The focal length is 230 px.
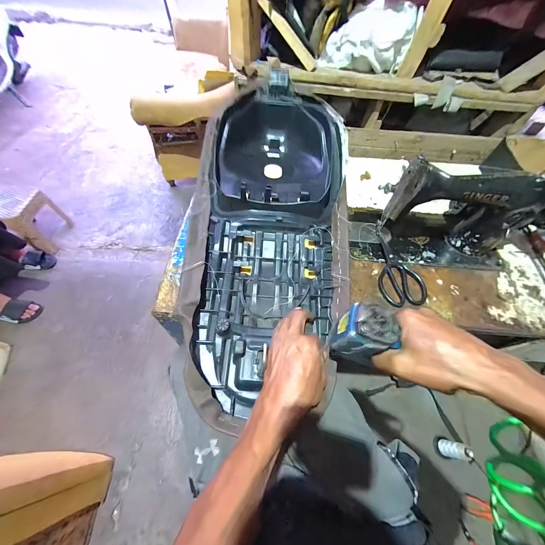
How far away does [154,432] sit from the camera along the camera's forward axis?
0.913 m

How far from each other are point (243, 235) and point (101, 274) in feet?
3.756

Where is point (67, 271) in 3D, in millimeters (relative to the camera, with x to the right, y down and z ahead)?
(-1068, -3, 1221)

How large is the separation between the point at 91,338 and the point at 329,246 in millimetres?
1169

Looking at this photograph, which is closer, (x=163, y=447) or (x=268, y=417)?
(x=268, y=417)

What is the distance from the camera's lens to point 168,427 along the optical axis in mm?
934

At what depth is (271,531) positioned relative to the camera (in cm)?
38.0

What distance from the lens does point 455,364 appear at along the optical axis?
9.05 inches

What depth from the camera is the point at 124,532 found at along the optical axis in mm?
770

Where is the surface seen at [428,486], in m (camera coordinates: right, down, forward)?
(0.619, 0.851, 0.931)

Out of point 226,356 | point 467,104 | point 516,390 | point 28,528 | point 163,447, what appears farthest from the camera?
point 163,447

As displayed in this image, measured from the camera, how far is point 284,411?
265 mm

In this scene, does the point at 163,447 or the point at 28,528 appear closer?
the point at 28,528

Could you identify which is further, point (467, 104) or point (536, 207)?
point (467, 104)

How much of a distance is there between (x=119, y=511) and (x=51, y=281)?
104.8cm

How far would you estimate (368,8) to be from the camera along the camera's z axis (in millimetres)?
672

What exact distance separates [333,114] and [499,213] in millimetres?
425

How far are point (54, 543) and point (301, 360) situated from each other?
2.931 feet

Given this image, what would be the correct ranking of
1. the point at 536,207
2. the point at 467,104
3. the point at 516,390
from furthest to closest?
the point at 467,104
the point at 536,207
the point at 516,390

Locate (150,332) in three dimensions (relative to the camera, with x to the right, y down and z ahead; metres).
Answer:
(-0.565, 0.278, 1.082)

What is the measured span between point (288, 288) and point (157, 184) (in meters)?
1.871

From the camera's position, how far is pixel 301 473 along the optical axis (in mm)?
427

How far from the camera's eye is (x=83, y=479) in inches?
28.07
